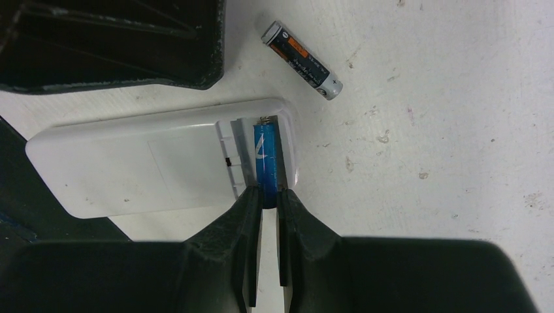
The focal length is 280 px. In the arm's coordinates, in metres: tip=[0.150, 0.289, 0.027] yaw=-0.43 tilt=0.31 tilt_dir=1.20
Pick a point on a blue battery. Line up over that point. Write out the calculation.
Blue battery: at (264, 130)
Spot straight below the gripper: (269, 190)
Error right in the image: about -0.002 m
Error up in the image: about 0.035 m
Image right, in the arm's axes = (cos(yaw), sin(yaw)) = (cos(-0.43), sin(-0.43)) = (0.909, -0.417)
Image up, in the arm's axes = (-sin(yaw), cos(yaw)) = (0.417, 0.909)
Move = error right * image right + error up * image up = -0.002 * (0.909, -0.417) + 0.035 * (0.417, 0.909) = (0.013, 0.033) m
Goal = tip + move = (0.150, 0.289) + (0.013, 0.033) = (0.163, 0.322) m
Length of the move = sqrt(0.013^2 + 0.033^2) = 0.035 m
Already lined up (within 0.02 m)? 0.035 >= 0.02, so no
